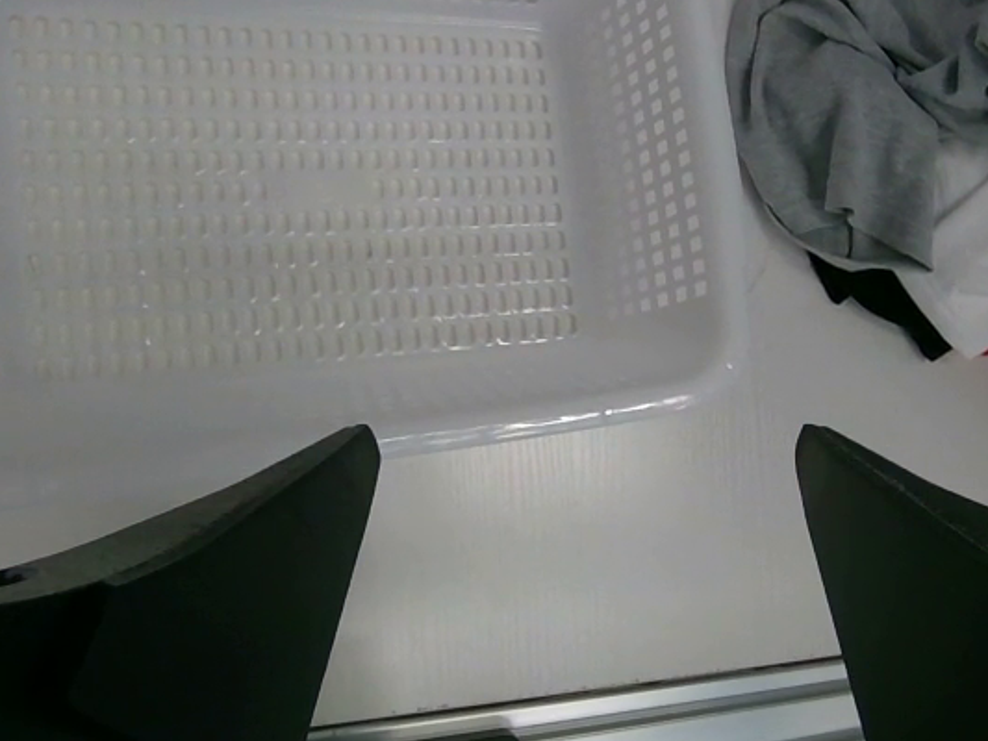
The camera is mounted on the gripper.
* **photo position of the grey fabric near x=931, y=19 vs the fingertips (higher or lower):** higher
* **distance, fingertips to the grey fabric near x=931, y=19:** 44.7 centimetres
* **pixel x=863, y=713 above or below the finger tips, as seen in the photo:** below
